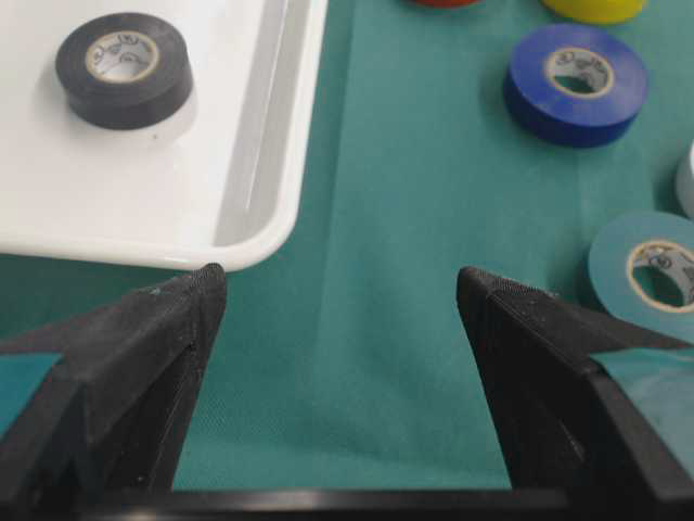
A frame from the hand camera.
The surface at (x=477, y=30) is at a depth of 40.9cm.
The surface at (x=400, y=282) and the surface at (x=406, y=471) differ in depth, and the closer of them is the surface at (x=406, y=471).
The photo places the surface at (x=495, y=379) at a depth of 14.0cm.
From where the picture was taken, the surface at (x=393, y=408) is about 29.1cm away.
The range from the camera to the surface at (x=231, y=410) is 28.8cm.
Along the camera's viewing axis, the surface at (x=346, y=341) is 30.6cm out.
